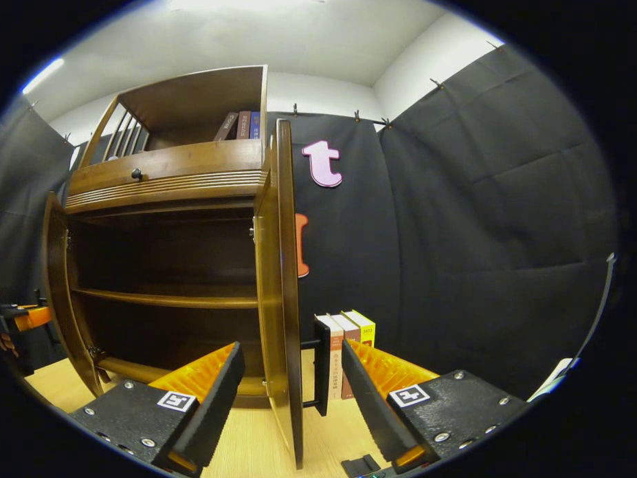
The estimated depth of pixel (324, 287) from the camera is 967 millimeters.
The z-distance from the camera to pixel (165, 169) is 383 millimeters.
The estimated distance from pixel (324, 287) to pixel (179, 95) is 1122 millimeters.
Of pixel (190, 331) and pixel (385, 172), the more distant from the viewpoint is pixel (385, 172).
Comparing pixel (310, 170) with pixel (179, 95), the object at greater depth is pixel (310, 170).
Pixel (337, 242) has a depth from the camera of 1012 millimeters.
